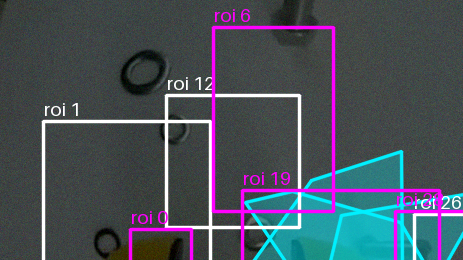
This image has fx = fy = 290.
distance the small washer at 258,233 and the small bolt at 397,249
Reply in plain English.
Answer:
Measured point to point, the small washer at 258,233 and the small bolt at 397,249 are 2.9 inches apart.
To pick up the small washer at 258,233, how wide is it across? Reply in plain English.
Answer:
A gripper closing on the small washer at 258,233 needs an opening of about 0.7 inches.
